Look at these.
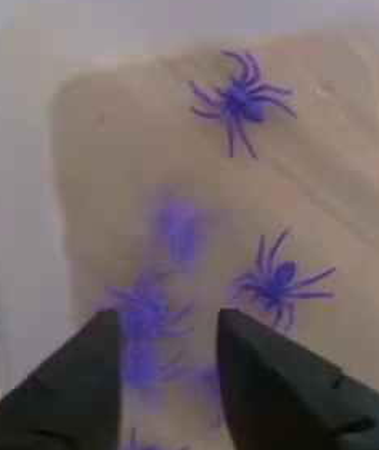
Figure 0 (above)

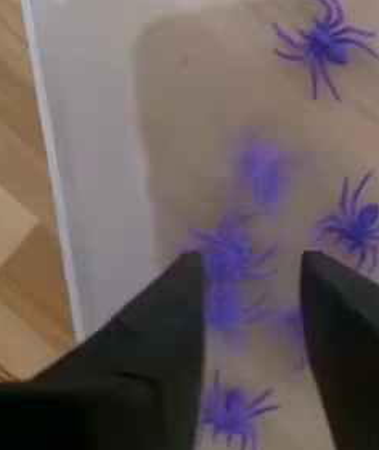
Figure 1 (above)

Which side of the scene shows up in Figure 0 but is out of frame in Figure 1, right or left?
Right.

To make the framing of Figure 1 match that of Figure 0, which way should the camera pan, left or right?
Right.

